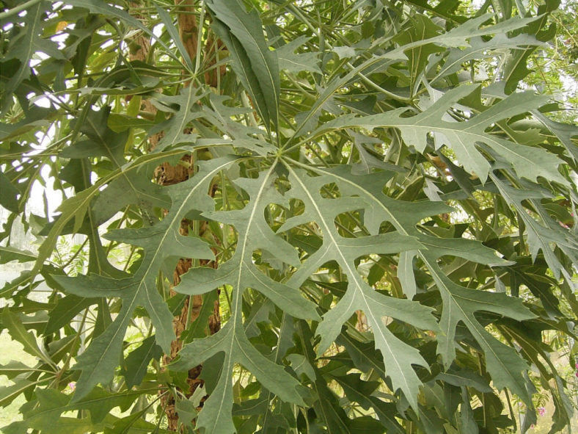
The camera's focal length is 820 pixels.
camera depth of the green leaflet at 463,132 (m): 0.717
